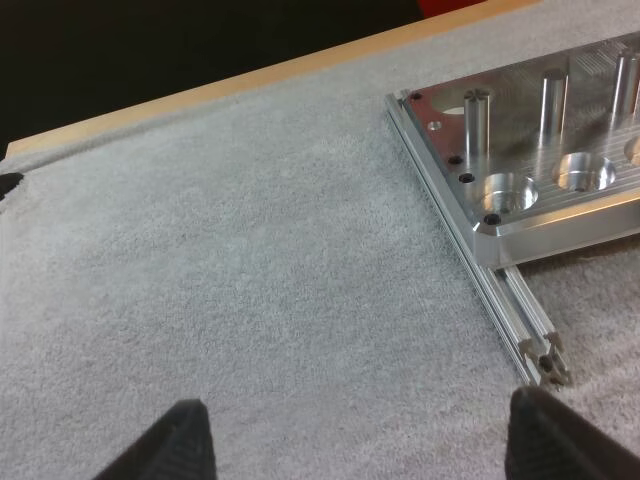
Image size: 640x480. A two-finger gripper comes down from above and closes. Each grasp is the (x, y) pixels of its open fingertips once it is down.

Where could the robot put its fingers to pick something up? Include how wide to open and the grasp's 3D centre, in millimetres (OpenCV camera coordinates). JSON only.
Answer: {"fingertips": [[449, 133], [505, 129]], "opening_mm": 38, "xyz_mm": [102, -85, 432]}

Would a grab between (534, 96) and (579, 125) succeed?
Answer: Yes

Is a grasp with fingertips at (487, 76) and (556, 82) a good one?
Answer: No

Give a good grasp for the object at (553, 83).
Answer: [[524, 112], [581, 112]]

